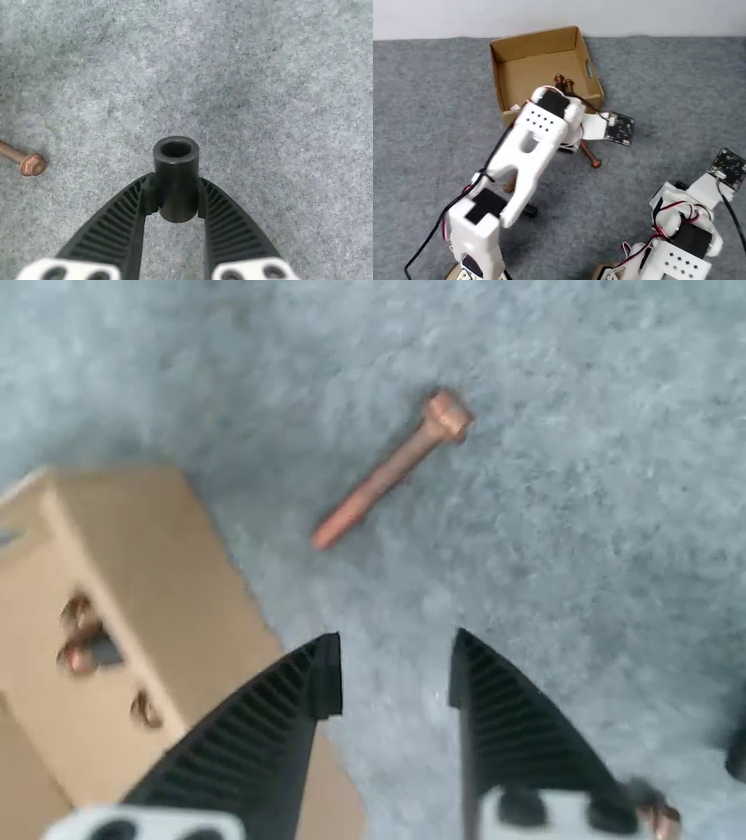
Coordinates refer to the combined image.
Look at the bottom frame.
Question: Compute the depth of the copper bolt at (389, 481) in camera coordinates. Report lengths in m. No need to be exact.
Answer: approx. 0.19 meters

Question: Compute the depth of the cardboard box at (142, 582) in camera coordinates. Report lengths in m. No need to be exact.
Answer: approx. 0.18 meters

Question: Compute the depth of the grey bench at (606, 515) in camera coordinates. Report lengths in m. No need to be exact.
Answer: approx. 0.18 meters

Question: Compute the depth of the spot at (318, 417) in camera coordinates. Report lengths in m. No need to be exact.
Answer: approx. 0.20 meters

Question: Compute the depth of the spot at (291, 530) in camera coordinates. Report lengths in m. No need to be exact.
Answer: approx. 0.22 meters

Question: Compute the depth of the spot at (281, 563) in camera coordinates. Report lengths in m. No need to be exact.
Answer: approx. 0.22 meters

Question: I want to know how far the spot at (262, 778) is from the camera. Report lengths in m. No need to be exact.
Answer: approx. 0.08 meters

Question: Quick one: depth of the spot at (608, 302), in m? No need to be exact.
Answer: approx. 0.16 meters

